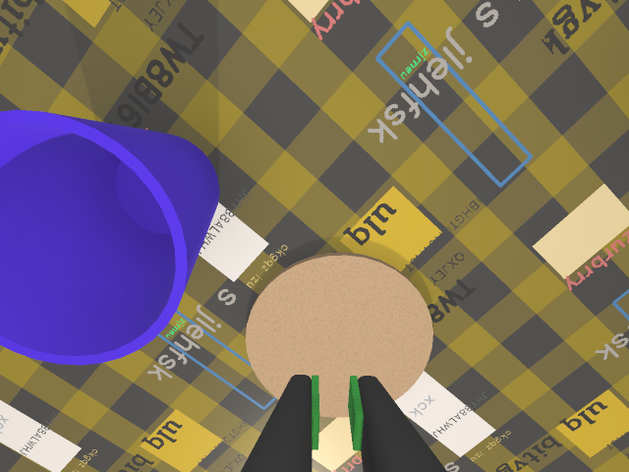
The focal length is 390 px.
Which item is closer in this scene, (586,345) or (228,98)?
(228,98)

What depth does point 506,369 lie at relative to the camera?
20.9 cm

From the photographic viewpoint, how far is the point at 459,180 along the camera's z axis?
0.579ft

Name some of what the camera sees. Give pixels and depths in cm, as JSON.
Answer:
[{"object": "coaster", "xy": [339, 327], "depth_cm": 19.6}, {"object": "cup", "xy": [95, 234], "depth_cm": 15.5}]

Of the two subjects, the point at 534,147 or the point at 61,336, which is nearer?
the point at 61,336

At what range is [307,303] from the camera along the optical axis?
0.627ft

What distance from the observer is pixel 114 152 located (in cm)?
9.1

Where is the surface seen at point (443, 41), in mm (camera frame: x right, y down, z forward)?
(53, -79, 158)

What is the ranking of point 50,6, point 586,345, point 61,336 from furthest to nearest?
point 586,345 > point 50,6 > point 61,336

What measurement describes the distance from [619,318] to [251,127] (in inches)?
8.11

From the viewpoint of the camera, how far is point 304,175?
0.575ft

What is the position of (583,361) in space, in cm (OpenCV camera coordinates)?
(14.3, 6.7, 20.7)

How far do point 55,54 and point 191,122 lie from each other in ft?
0.194

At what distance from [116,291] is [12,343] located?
3.4 cm

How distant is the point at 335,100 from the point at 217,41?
53 millimetres

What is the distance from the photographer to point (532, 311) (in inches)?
7.78

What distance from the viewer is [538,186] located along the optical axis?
17.7 cm

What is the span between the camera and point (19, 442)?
0.732ft
